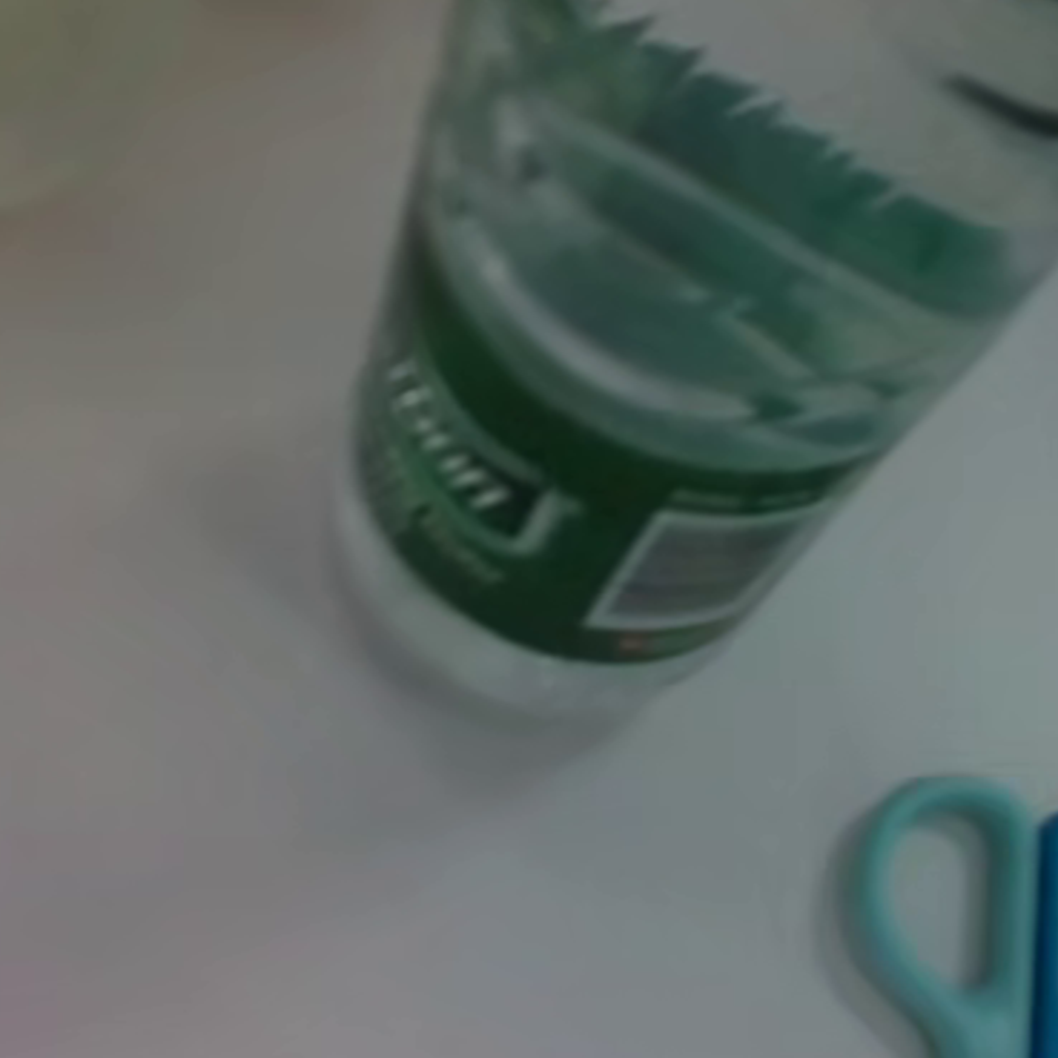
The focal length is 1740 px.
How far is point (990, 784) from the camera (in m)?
0.25
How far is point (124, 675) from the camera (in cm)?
22.4
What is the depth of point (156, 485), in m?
0.24
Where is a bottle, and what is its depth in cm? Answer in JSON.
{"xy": [738, 291], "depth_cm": 14.9}
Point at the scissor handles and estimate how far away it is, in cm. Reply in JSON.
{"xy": [1036, 964], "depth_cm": 24.5}
